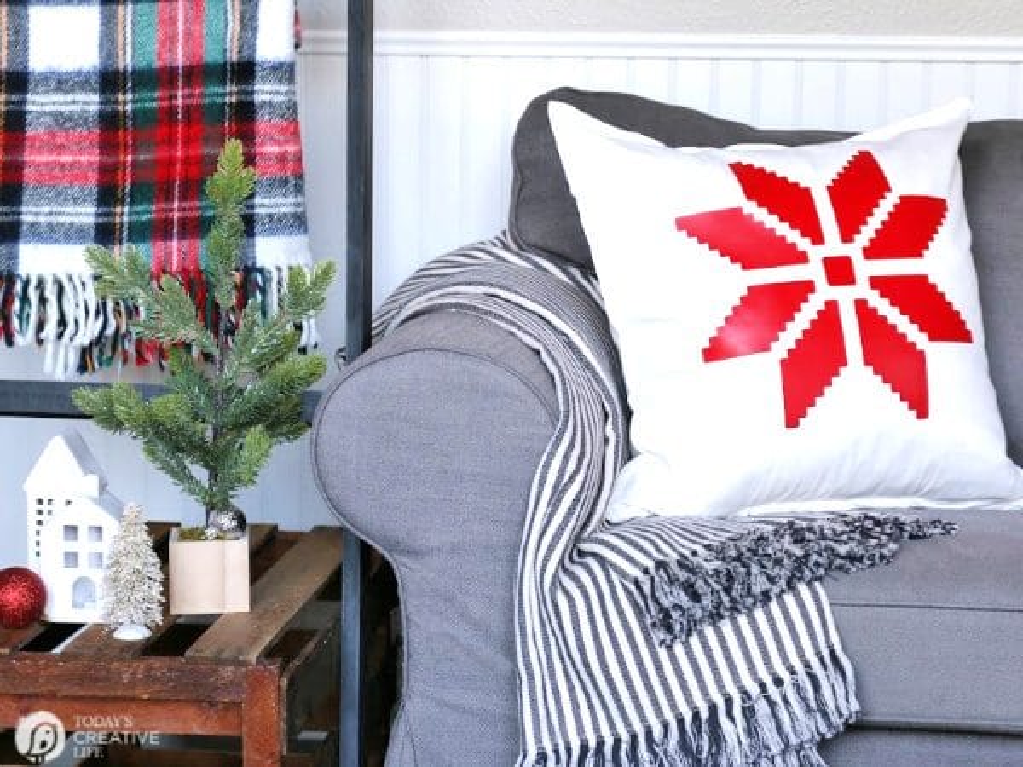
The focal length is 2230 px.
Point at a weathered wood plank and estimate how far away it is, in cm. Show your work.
Location: (273, 599)
Edges: (188, 657), (340, 536)
Span in pixels = sqrt((340 - 188)**2 + (657 - 536)**2) = 194 px
Actual span ~ 21.9 cm
Depth = focal length * actual span / span in pixels = 2230 * 21.9 / 194 = 251.7 cm
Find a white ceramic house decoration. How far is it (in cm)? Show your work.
Location: (70, 529)
Edges: (65, 432), (75, 622)
Span in pixels = sqrt((75 - 65)**2 + (622 - 432)**2) = 190 px
Actual span ~ 21.2 cm
Depth = focal length * actual span / span in pixels = 2230 * 21.2 / 190 = 248.8 cm
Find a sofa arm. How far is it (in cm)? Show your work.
Location: (432, 432)
Edges: (338, 515), (527, 348)
Span in pixels = sqrt((527 - 338)**2 + (515 - 348)**2) = 252 px
Actual span ~ 26.2 cm
Depth = focal length * actual span / span in pixels = 2230 * 26.2 / 252 = 231.8 cm
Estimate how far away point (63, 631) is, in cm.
244.7
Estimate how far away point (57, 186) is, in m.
2.888
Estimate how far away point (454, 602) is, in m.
2.321
